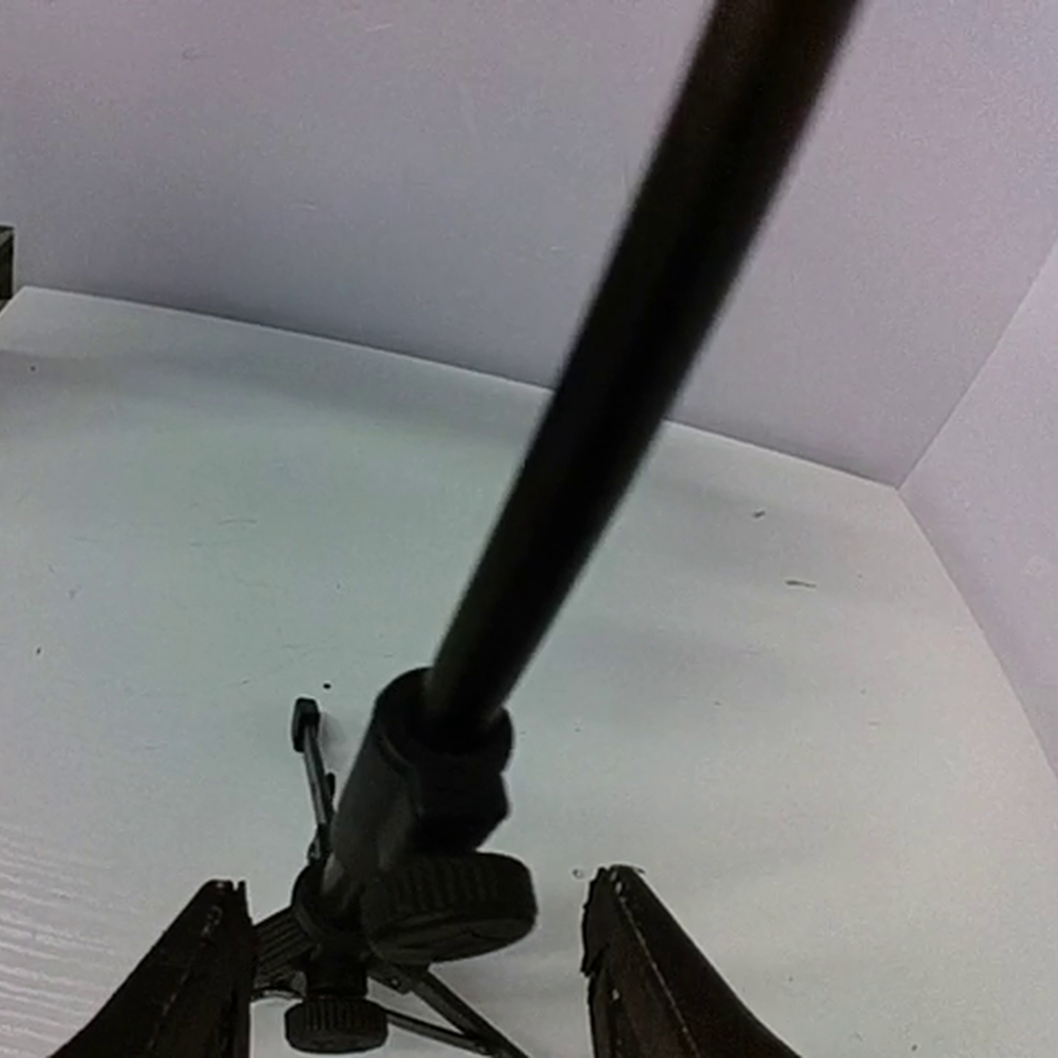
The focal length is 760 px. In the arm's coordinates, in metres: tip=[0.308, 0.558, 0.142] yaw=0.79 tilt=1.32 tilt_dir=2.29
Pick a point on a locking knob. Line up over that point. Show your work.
Locking knob: at (448, 900)
Going straight down, the gripper lands at: (416, 916)
Gap right in the picture ≈ 0.001 m
Gap up in the picture ≈ -0.001 m
Picture right, in the arm's axes = (cos(yaw), sin(yaw)) = (cos(0.79), sin(0.79)) = (0.704, 0.710)
Picture up, in the arm's axes = (-sin(yaw), cos(yaw)) = (-0.710, 0.704)
Move = gap right × picture right + gap up × picture up = 0.001 × (0.704, 0.710) + (-0.001) × (-0.710, 0.704) = (0.001, 0.000) m
Goal = tip + move = (0.308, 0.558) + (0.001, 0.000) = (0.309, 0.558) m
Length of the move = √(0.001² + 0.000²) = 0.001 m
Already lined up (within 0.02 m)? 0.001 < 0.02, so yes
